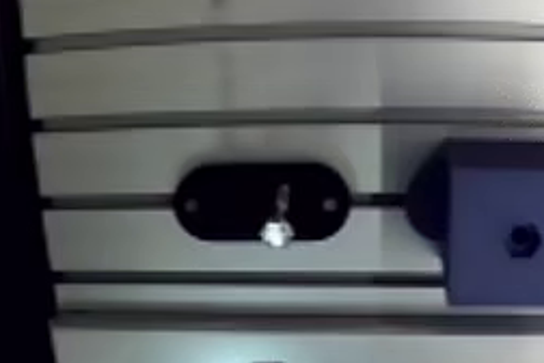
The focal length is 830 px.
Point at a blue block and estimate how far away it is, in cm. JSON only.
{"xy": [527, 199], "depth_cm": 40.9}
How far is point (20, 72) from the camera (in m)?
0.467
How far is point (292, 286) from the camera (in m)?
0.510
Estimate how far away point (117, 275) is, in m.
0.517
